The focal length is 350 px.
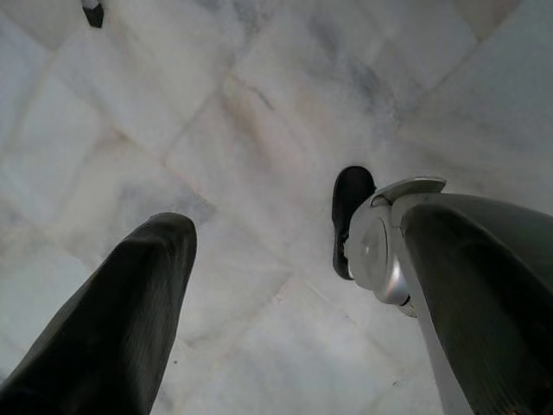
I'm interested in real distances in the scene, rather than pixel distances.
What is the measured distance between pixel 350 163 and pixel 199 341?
1.422ft

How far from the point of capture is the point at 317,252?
615 millimetres

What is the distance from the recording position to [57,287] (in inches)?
26.63

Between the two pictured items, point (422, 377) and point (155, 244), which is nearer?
point (155, 244)

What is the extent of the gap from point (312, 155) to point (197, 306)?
349 millimetres

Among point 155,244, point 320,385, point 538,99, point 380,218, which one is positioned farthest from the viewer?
point 320,385

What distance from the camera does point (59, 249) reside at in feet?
2.225

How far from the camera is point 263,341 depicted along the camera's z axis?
0.646 m

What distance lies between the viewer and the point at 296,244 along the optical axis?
2.022 ft

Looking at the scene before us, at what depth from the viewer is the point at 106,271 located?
66mm

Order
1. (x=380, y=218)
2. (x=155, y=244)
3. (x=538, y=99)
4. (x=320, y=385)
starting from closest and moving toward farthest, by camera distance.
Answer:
(x=155, y=244)
(x=380, y=218)
(x=538, y=99)
(x=320, y=385)

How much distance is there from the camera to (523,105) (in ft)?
1.816

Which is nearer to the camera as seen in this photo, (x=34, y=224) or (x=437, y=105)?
(x=437, y=105)

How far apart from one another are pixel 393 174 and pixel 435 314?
53.2cm

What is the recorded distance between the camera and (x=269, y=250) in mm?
623

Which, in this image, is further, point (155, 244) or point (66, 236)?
point (66, 236)

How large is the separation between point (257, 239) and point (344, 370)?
0.290m

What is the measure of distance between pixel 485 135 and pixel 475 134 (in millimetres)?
15

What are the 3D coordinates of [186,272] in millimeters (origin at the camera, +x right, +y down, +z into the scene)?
(-26, 17, 95)

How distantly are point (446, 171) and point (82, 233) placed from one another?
2.202 ft

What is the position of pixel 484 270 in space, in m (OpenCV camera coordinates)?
(0.039, 0.012, 0.068)

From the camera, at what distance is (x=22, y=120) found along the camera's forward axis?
2.087ft

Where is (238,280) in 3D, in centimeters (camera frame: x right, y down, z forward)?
(-7.9, 12.9, 63.5)
